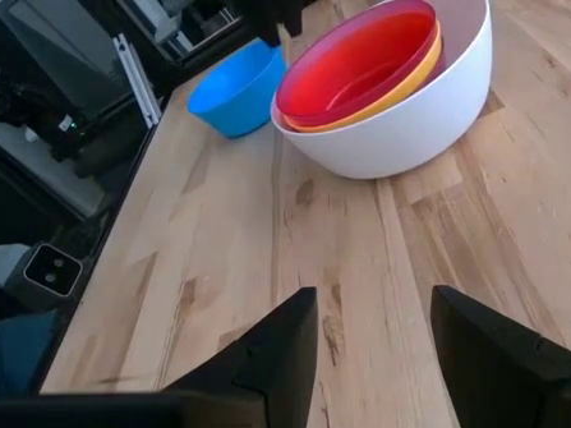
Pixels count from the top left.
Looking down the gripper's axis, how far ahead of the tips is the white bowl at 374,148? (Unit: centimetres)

approximately 16.1 cm

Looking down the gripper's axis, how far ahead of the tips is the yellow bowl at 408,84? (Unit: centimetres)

approximately 15.5 cm

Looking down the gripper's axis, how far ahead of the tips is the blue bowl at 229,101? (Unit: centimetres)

approximately 32.6 cm

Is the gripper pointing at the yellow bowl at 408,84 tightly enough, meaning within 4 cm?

no

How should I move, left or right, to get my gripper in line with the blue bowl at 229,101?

left

